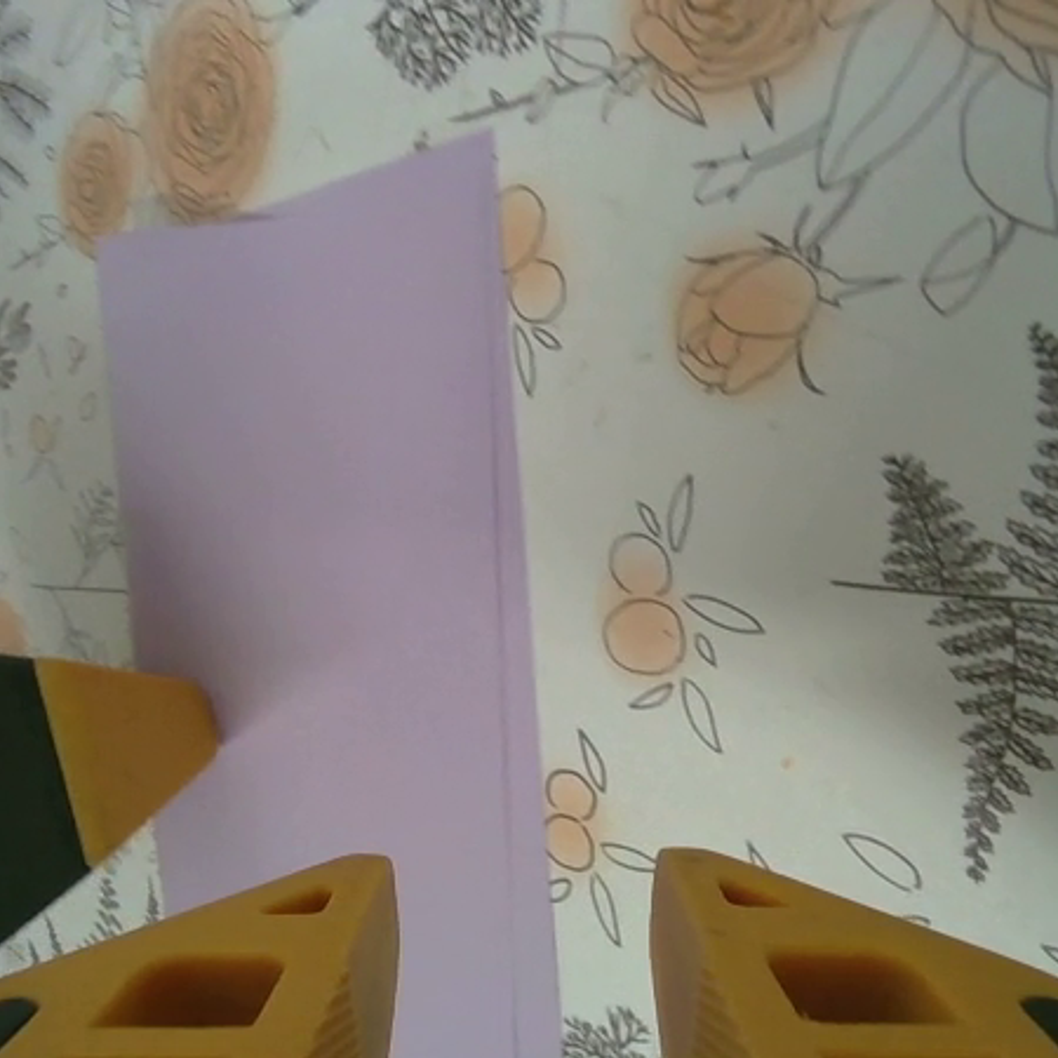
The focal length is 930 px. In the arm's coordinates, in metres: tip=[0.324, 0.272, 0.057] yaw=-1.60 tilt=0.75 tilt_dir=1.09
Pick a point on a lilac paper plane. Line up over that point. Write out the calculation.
Lilac paper plane: pixel (320, 499)
Where the gripper would land: (718, 779)
Error right in the picture ≈ -0.078 m
Error up in the picture ≈ 0.034 m
Picture right, in the arm's axes = (cos(yaw), sin(yaw)) = (cos(-1.60), sin(-1.60)) = (-0.029, -1.000)
Picture up, in the arm's axes = (-sin(yaw), cos(yaw)) = (1.000, -0.029)
Move = error right * picture right + error up * picture up = -0.078 * (-0.029, -1.000) + 0.034 * (1.000, -0.029) = (0.036, 0.077) m
Goal = tip + move = (0.324, 0.272) + (0.036, 0.077) = (0.360, 0.349) m
Distance to move = sqrt(0.036^2 + 0.077^2) = 0.085 m
Lined up already (within 0.02 m)? 0.085 >= 0.02, so no
